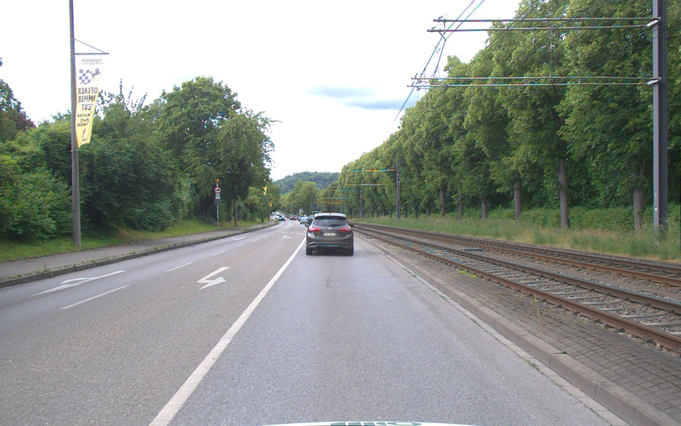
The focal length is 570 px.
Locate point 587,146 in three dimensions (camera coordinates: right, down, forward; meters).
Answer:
(11.33, -2.80, 26.89)

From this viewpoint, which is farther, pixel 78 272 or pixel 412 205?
pixel 412 205

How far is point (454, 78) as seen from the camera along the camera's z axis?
1970 centimetres

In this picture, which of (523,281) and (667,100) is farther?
(667,100)

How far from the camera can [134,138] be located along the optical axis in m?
28.6

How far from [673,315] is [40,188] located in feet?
72.8

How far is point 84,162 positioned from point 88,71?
463cm

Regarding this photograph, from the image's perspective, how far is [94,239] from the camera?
27031 mm

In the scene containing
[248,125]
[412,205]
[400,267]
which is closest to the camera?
[400,267]

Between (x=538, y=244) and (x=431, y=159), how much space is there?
37457 mm

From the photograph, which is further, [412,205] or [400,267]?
[412,205]

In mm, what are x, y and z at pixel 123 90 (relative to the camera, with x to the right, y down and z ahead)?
(-12055, -6158, 31097)

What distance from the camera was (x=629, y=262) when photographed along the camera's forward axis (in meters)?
17.0

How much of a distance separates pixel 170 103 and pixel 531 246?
1820 inches

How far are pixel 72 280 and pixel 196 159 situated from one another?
41239 mm

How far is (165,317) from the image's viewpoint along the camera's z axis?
27.2 feet

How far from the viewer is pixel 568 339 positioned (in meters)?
6.25

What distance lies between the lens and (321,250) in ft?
66.7

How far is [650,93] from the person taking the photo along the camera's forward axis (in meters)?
22.3

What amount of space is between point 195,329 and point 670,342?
5.78m

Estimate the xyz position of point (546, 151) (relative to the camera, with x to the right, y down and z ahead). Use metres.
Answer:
(11.34, -3.15, 32.49)

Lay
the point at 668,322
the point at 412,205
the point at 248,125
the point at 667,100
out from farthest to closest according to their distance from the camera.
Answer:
1. the point at 412,205
2. the point at 248,125
3. the point at 667,100
4. the point at 668,322

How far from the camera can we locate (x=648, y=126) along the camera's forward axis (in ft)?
76.1
